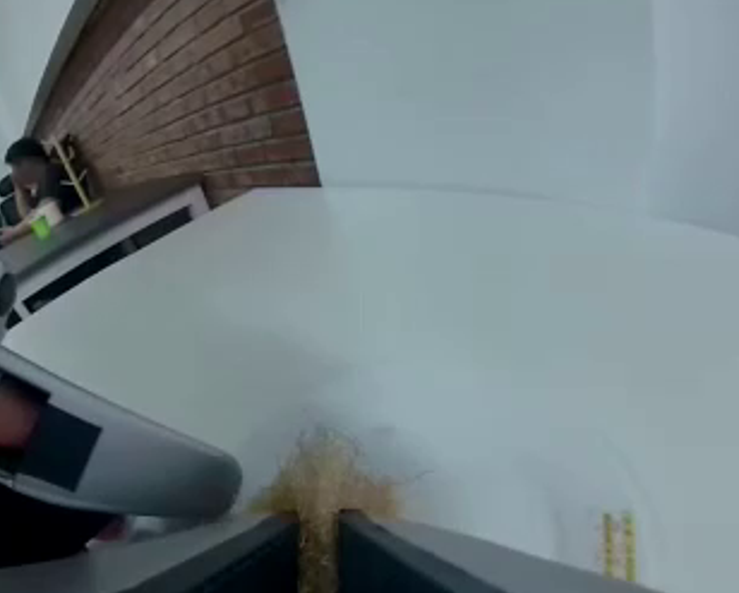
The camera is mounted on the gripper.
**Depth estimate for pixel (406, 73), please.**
Around 14.5 inches.

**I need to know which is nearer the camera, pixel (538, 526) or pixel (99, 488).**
Pixel (99, 488) is nearer.

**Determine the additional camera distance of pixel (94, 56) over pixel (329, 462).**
37.6 inches behind.

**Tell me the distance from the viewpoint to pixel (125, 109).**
45.0 inches or so.

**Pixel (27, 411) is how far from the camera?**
Estimated at 2.6 inches.

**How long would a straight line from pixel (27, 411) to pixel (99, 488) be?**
It comes to 1.2 inches.

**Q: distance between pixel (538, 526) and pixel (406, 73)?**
Looks like 16.3 inches.

